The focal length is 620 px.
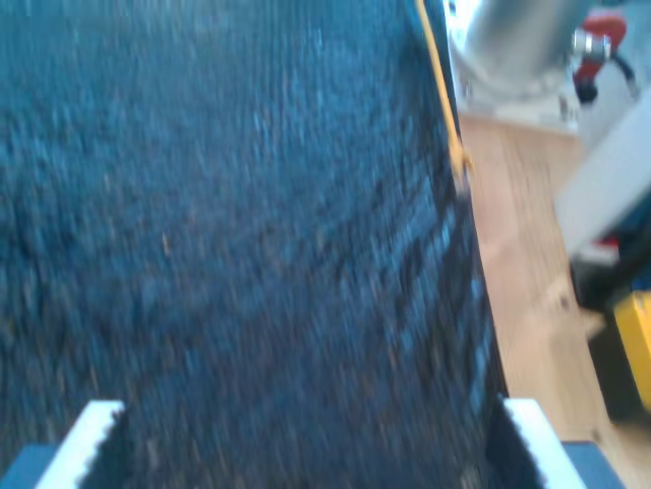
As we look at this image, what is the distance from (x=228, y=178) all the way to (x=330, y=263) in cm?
7.8

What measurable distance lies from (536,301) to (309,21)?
266 millimetres

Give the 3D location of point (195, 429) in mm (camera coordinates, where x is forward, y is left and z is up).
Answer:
(268, 56, -77)

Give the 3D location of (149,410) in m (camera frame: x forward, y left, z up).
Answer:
(0.268, 0.076, -0.069)

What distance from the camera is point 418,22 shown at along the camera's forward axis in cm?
48.6

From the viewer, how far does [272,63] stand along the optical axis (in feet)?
1.392

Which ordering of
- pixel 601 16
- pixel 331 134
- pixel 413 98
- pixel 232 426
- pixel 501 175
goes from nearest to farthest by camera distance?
1. pixel 232 426
2. pixel 331 134
3. pixel 413 98
4. pixel 501 175
5. pixel 601 16

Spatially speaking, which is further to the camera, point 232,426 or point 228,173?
point 228,173

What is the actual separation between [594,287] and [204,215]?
0.301 m

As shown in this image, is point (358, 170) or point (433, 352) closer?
point (433, 352)

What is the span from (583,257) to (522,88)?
8.02 inches

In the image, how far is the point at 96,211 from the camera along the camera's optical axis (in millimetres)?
323

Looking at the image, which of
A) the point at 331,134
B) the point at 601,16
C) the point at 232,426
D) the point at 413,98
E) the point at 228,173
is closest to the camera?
the point at 232,426

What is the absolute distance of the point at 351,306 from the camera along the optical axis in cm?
32.4

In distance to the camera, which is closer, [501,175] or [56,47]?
[56,47]

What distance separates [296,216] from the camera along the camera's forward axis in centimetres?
35.2

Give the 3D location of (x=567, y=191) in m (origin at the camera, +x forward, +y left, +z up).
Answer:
(0.507, -0.195, 0.047)

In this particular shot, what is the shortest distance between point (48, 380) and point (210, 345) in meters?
0.070

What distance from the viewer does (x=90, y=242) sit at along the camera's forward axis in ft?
1.022

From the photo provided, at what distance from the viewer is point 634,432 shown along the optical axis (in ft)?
1.405

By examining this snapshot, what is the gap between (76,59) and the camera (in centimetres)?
38.6

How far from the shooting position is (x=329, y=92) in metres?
0.422

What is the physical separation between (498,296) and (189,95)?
10.24 inches
